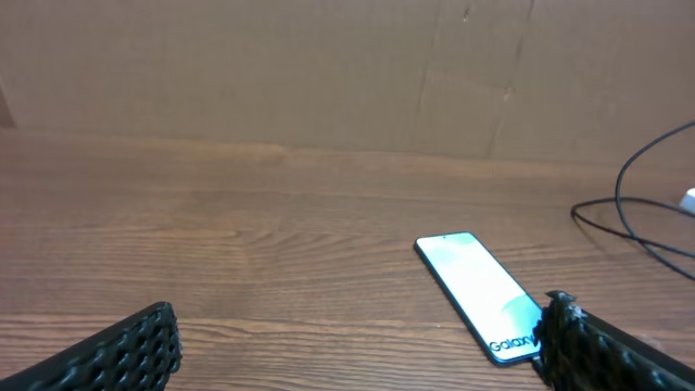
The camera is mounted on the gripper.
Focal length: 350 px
**Question:** The surface at [370, 347] further away than the surface at [239, 65]? Write 1 for yes and 0 for no.
**Answer:** 0

**Question:** The surface at [39, 120] further away than the surface at [610, 360]? Write 1 for yes and 0 for no.
**Answer:** 1

**Question:** The surface at [343, 267] further away than the surface at [536, 28]? Write 1 for yes and 0 for no.
**Answer:** 0

**Question:** Tell me how far into the scene the surface at [629, 60] sits, measured from the camera. [inches]
**Answer:** 22.7

**Question:** How far is the surface at [610, 360] located from the surface at [370, 347] (inches)?
**Answer:** 9.3

**Question:** Give the 3D distance separating the surface at [629, 60] and the surface at [39, 120]. [inches]
**Answer:** 38.5

